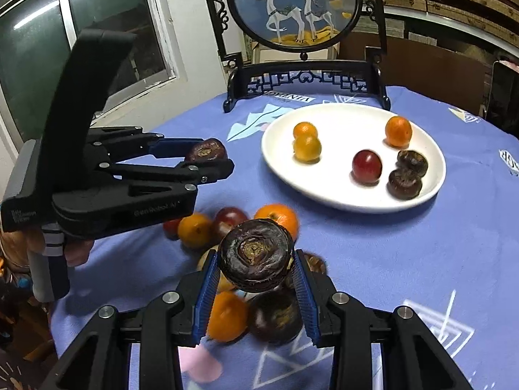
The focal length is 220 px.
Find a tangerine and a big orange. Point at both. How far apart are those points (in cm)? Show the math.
Tangerine: at (193, 231), depth ≈ 20.6 cm
Big orange: at (278, 213), depth ≈ 19.5 cm
Difference across the image ≈ 8.1 cm
Depth difference = 20.6 - 19.5 = 1.1 cm
Straight-line distance = √(difference across the image² + depth difference²) = √(8.1² + 1.1²) = 8.2 cm
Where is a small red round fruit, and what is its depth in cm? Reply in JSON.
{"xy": [367, 164], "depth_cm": 22.2}
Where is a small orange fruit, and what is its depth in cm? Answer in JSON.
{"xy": [399, 129], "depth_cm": 26.0}
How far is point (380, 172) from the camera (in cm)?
22.2
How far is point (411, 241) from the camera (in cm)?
18.2
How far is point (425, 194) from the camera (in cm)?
17.7
